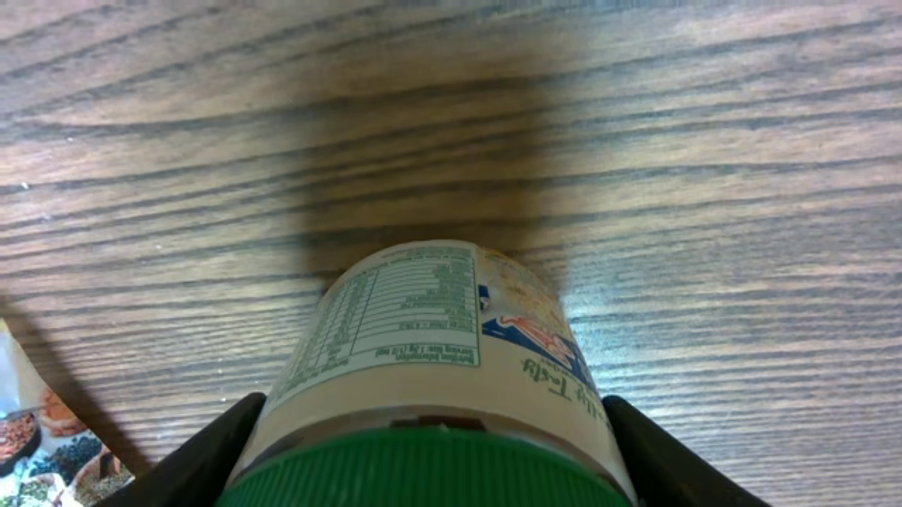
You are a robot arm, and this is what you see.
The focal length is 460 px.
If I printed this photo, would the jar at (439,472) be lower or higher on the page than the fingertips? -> Lower.
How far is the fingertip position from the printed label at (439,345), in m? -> Around 0.030 m.
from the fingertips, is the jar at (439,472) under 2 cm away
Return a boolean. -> False
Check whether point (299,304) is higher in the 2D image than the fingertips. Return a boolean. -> True.
